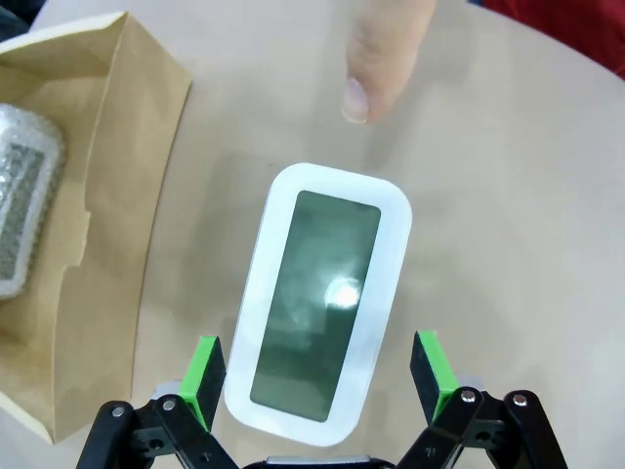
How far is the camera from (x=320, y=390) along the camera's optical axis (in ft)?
0.54

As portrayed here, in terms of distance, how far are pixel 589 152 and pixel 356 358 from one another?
214 mm

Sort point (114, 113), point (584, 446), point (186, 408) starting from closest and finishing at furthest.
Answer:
point (186, 408) < point (114, 113) < point (584, 446)

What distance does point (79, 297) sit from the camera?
16.0 cm

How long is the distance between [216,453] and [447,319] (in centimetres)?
16.5

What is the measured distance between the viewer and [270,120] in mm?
220

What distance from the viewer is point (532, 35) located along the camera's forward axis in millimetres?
200

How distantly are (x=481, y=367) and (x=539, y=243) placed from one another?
87 mm

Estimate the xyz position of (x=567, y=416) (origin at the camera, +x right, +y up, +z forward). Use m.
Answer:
(0.184, -0.127, 0.186)

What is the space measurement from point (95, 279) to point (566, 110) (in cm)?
32.5

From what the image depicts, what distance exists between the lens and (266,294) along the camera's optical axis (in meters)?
0.17

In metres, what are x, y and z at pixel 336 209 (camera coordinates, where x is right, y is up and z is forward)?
(0.011, 0.015, 0.166)

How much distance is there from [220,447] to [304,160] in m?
0.17

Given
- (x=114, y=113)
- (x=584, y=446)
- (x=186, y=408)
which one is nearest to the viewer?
(x=186, y=408)

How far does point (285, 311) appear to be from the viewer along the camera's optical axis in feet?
0.55

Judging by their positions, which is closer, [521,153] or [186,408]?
[186,408]

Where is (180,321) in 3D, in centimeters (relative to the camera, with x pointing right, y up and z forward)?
(-8.8, -5.4, 22.1)

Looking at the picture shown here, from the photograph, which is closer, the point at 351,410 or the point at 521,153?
the point at 351,410

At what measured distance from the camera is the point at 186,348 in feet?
0.72

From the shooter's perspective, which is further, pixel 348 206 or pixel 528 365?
pixel 528 365

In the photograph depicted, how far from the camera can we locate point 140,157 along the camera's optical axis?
7.47 inches

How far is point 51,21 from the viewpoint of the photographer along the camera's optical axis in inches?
10.04

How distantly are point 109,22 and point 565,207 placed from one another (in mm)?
291
